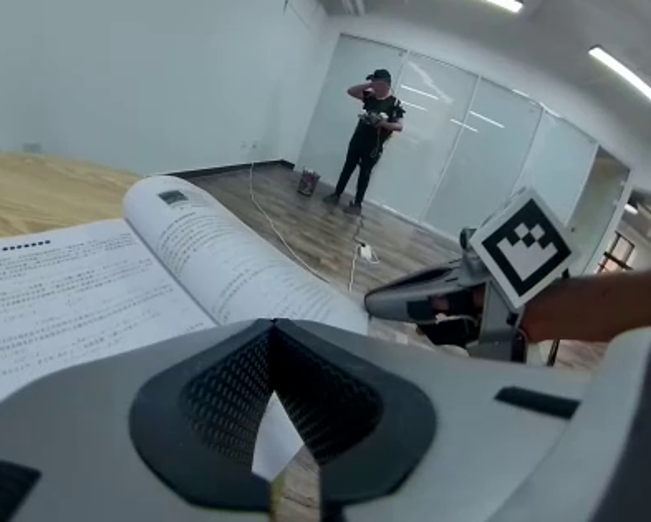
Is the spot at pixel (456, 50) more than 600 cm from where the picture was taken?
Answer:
no
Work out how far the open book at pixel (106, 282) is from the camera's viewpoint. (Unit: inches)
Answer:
5.7 in
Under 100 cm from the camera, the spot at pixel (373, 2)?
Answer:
no
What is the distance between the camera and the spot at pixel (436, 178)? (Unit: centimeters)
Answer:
344.1 cm
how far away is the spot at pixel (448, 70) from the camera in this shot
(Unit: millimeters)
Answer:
2779 mm
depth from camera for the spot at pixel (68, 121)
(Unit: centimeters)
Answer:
76.3 cm
